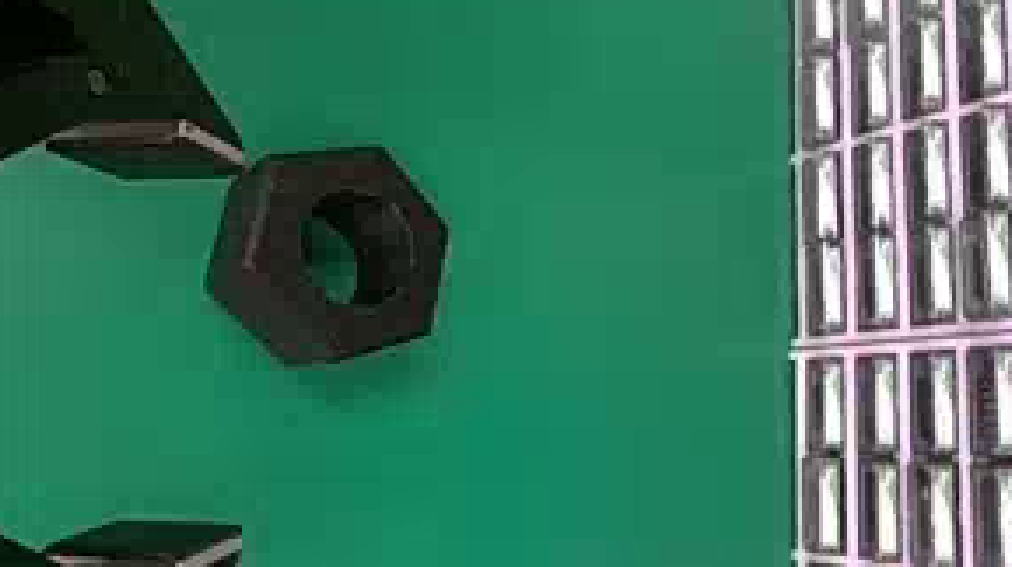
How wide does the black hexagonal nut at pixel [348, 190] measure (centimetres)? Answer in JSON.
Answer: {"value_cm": 9.8}
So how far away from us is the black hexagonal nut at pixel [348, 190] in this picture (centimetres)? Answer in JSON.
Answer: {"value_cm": 31.1}
